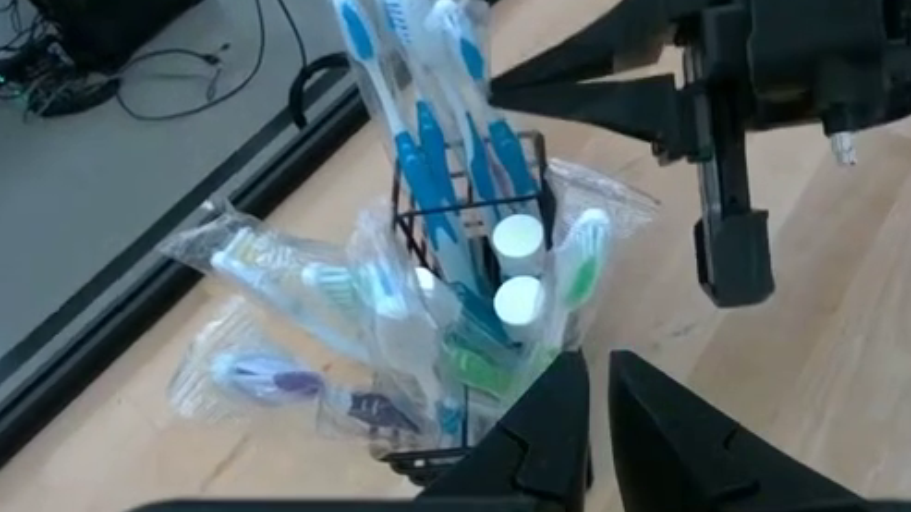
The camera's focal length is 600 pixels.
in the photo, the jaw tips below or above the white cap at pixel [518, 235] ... below
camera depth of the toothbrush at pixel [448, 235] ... 0.276 m
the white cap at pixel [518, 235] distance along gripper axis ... 0.150 m
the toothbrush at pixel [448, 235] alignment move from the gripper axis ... left 0.052 m / down 0.026 m
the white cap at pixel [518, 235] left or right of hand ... left
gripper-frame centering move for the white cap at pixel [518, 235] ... left 0.019 m / down 0.020 m
